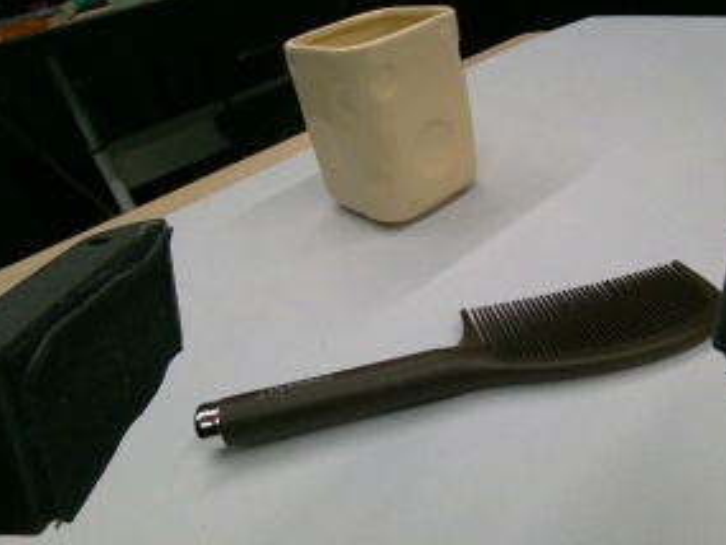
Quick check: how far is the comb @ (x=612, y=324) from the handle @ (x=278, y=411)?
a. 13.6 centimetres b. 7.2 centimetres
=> a
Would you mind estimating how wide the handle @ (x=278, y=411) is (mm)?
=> 18 millimetres
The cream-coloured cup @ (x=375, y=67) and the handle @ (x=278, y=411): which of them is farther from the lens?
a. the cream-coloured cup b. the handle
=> a
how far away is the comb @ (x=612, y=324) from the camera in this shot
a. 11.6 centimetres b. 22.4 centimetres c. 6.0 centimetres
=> b
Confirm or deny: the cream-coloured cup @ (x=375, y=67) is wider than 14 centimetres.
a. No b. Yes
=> a
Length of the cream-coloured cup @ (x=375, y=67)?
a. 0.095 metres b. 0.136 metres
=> b
